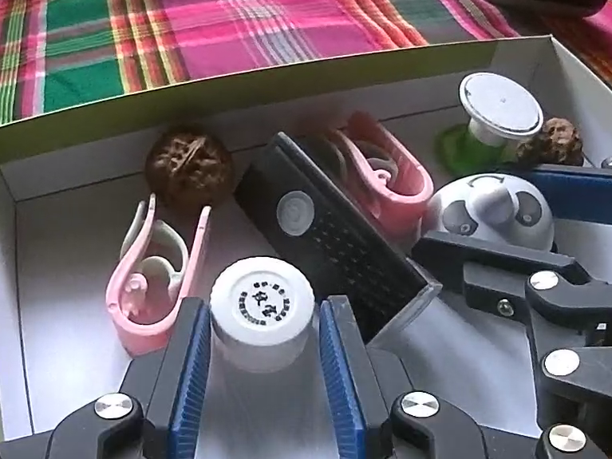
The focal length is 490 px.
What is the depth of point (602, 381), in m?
0.068
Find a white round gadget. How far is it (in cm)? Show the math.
Location: (261, 298)
Edges: (254, 258), (275, 371)
Size in the image = sqrt((275 - 254)**2 + (371 - 258)**2) = 115 px
Real size ~ 3.1 cm
Distance from the camera = focal length * real size / size in the image = 490 * 3.1 / 115 = 13.2 cm
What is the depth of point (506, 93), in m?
0.167
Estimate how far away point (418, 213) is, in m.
0.153
